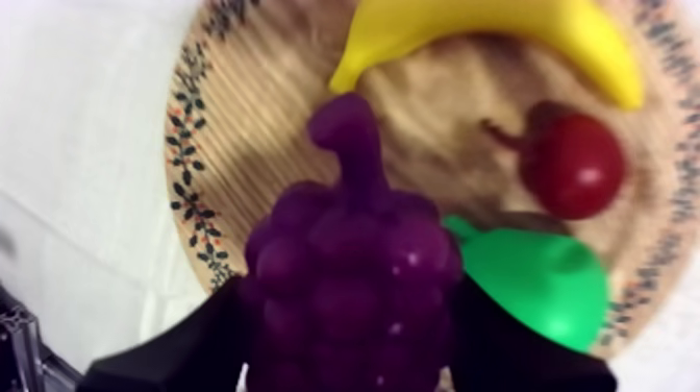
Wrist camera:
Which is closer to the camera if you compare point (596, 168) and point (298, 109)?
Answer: That's point (596, 168).
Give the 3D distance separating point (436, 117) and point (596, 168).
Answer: Roughly 78 mm in a straight line.
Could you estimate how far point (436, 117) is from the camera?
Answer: Around 187 mm.
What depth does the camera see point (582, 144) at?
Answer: Looks like 145 mm.
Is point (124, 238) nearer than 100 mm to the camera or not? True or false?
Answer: false
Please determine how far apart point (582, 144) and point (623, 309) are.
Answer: roughly 114 mm
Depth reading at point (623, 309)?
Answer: Roughly 191 mm.
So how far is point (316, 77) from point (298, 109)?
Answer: I'd say 18 mm.
